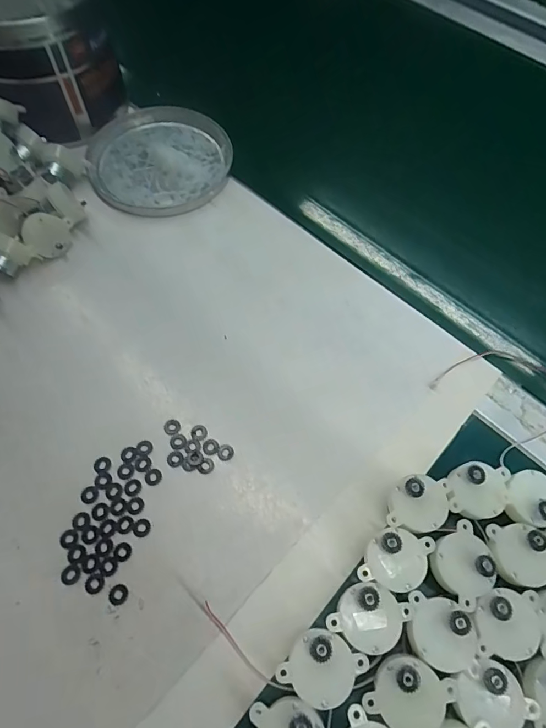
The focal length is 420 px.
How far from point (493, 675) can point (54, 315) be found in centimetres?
35.6

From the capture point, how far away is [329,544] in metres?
0.255

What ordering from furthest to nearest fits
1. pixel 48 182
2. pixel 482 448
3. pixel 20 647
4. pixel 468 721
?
pixel 48 182 > pixel 482 448 > pixel 20 647 > pixel 468 721

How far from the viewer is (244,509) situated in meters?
0.264

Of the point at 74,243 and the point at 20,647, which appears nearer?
the point at 20,647

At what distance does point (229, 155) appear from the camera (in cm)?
38.2

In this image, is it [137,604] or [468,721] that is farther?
[137,604]

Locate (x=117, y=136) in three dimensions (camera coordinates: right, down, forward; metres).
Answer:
(-0.148, -0.216, 0.402)

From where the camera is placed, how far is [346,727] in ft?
0.657

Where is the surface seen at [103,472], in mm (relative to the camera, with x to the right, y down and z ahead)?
(-108, 69, 270)

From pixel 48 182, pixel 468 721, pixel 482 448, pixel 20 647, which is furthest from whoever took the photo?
pixel 48 182

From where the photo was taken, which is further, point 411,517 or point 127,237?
point 127,237

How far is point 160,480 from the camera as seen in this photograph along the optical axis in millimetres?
269

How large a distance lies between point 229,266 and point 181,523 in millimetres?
199

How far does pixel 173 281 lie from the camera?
337 mm

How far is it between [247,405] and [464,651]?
0.180 m

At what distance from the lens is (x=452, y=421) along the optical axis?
29.4cm

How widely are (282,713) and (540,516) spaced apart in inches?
6.79

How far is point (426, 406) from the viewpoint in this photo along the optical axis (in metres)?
0.298

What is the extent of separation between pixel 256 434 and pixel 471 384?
160mm

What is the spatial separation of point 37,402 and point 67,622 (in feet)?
0.462

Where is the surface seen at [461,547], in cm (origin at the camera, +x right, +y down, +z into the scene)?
(10.5, 10.2, 23.6)

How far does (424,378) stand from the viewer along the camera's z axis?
307mm
